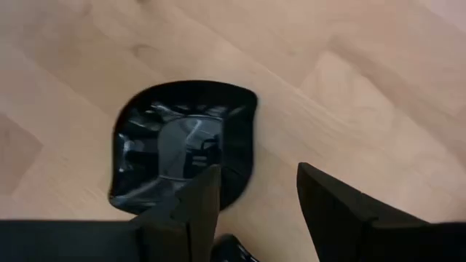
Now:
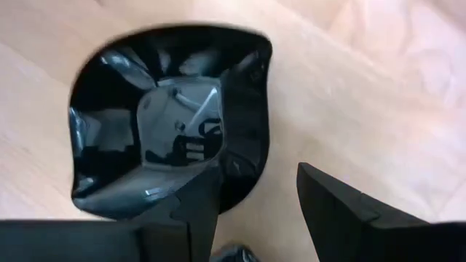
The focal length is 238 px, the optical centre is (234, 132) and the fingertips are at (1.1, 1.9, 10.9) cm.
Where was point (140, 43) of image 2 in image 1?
[171, 91]
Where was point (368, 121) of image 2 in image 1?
[324, 151]
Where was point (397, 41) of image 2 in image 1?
[344, 98]
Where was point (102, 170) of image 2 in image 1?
[133, 178]
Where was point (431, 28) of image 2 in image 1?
[366, 92]
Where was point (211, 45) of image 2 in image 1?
[217, 95]
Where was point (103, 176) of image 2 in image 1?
[133, 182]
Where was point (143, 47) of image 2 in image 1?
[172, 94]
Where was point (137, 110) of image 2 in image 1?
[159, 135]
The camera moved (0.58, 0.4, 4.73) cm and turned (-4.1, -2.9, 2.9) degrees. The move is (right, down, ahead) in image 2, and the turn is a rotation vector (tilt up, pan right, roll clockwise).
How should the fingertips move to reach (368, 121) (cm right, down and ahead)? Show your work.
Match in image 1: (324, 151)
Lens distortion: small
Without the rotation = (324, 151) rotated by (4.1, 2.9, -2.9) degrees = (338, 129)
Parallax in x = 338 − 368 = -30 px
Pixels from centre = 338 − 234 = 104 px
Depth = (focal length × move right − pixels from centre × move ahead) / parallax = (238 × 0.58 − 104 × 4.73) / (-30) = (138.04 − 491.92) / (-30) = -353.88 / (-30) = 11.8 cm
Right of the camera = (x − centre x) × depth / focal length = (368 − 234) × 11.8 / 238 = 6.6 cm
Down from the camera = (y − centre y) × depth / focal length = (121 − 132) × 11.8 / 238 = -0.5 cm
From the fingertips = (right, down, depth) − fingertips = (6.6, -0.5, 11.8) − (1.1, 1.9, 10.9) = (5.5, -2.4, 0.9) cm
Between the fingers? no
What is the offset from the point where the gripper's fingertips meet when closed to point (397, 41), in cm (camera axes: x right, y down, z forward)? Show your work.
Match in image 1: (344, 98)
Lens distortion: small
Without the rotation = (344, 98) rotated by (4.1, 2.9, -2.9) degrees = (358, 73)
Parallax in x = 358 − 397 = -39 px
Pixels from centre = 358 − 234 = 124 px
Depth = (focal length × move right − pixels from centre × move ahead) / parallax = (238 × 0.58 − 124 × 4.73) / (-39) = (138.04 − 586.52) / (-39) = -448.48 / (-39) = 11.5 cm
Right of the camera ≈ 8.0 cm
Down from the camera ≈ -4.5 cm
From the fingertips = (right, down, depth) − fingertips = (8.0, -4.5, 11.5) − (1.1, 1.9, 10.9) = (6.9, -6.4, 0.6) cm
Between the fingers? no
